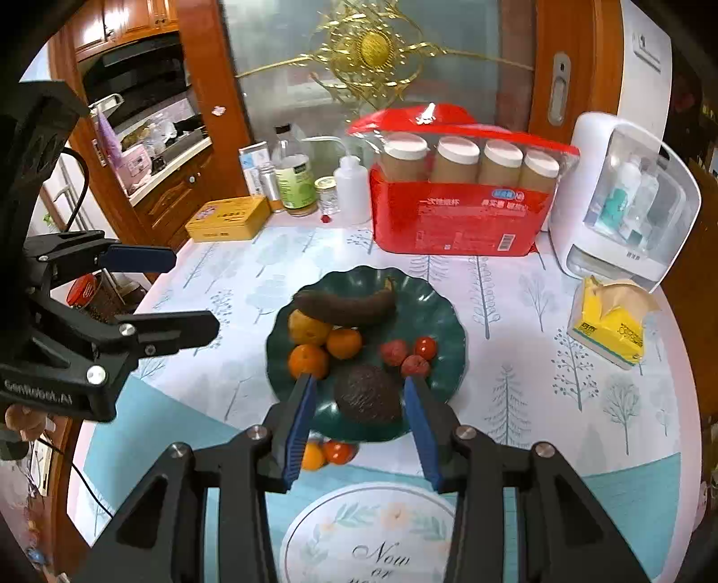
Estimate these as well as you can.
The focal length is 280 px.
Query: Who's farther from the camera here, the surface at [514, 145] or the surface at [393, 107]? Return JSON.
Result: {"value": "surface at [393, 107]"}
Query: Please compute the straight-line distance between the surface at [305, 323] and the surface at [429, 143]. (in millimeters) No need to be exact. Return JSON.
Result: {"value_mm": 271}
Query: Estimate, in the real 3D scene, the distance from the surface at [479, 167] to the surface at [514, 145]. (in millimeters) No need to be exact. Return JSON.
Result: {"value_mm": 67}
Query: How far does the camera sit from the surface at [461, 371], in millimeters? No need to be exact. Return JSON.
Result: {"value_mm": 281}
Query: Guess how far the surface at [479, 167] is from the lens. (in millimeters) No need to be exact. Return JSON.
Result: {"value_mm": 295}
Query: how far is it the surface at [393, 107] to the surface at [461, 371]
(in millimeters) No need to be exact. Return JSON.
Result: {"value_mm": 474}
